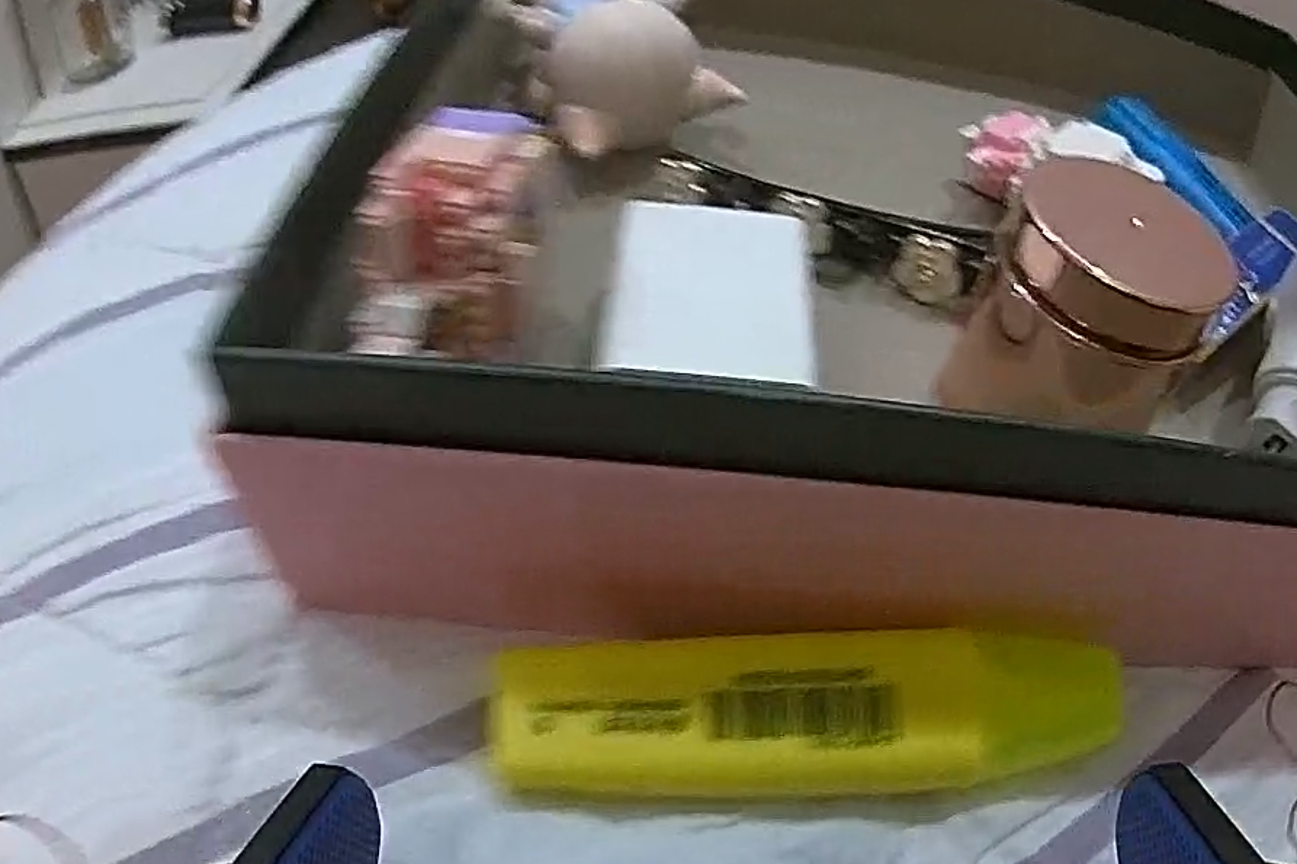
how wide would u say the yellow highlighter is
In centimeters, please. 2.5 centimetres
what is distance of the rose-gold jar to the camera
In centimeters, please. 13.9 centimetres
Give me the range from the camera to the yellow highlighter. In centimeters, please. 13.2 centimetres
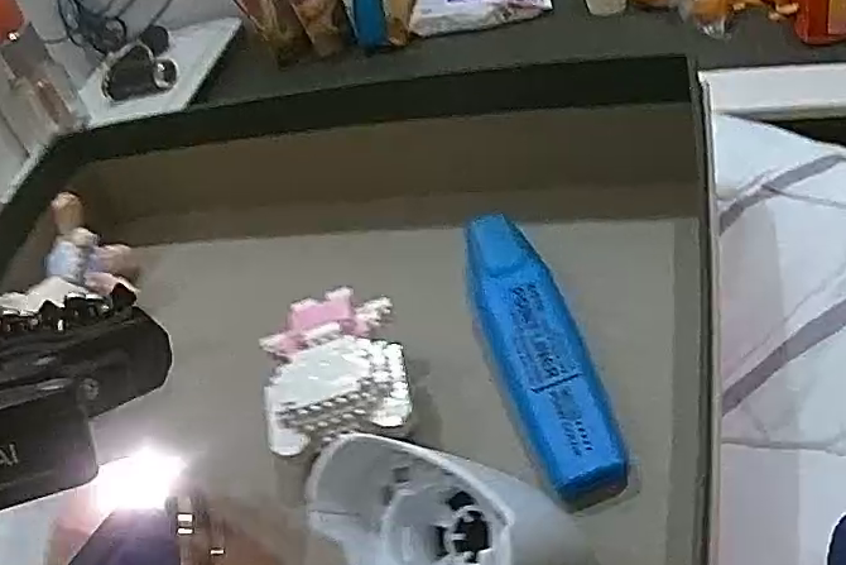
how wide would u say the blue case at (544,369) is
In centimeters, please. 2.7 centimetres
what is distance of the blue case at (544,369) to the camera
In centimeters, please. 22.3 centimetres
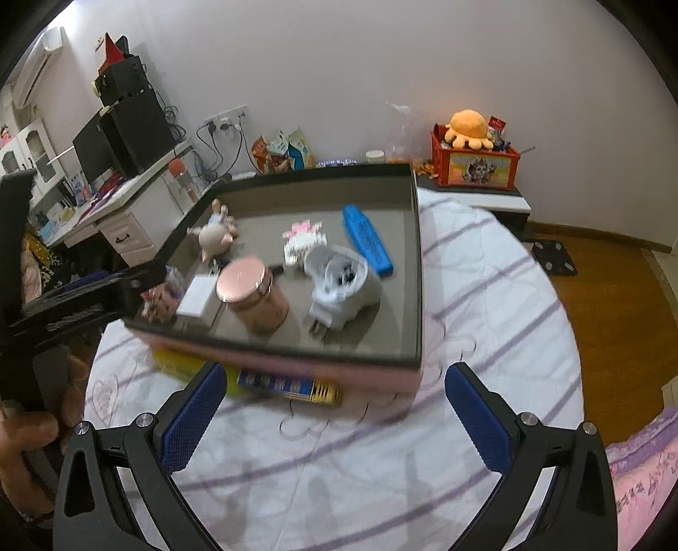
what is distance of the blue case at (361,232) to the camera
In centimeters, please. 26.4 centimetres
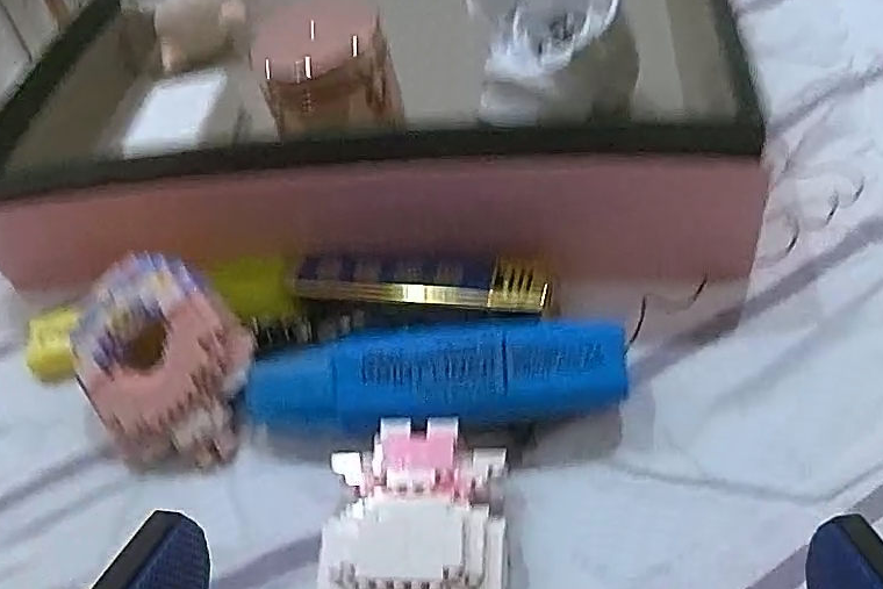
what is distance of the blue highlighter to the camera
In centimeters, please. 17.7 centimetres
